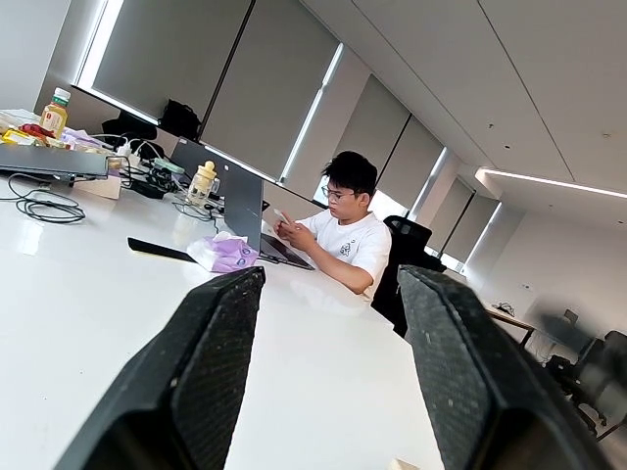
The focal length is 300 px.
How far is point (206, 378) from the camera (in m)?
0.06
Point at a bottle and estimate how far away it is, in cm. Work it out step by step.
Position in the image: (55, 113)
Edges: (49, 130), (65, 90)
Span in pixels = sqrt((65 - 49)^2 + (130 - 90)^2) = 43 px
Real span: about 13.4 cm
Distance from the camera = focal length * real span / span in pixels = 300 * 13.4 / 43 = 93.5 cm
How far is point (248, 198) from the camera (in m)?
0.92
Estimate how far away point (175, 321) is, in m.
0.07
